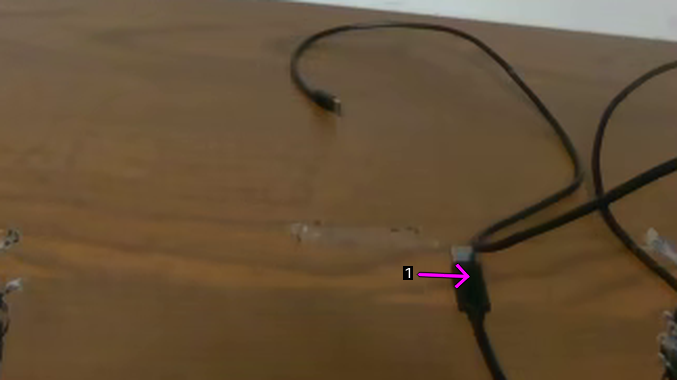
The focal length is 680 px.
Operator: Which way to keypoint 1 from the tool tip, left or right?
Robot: right
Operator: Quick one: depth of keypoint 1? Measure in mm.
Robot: 340
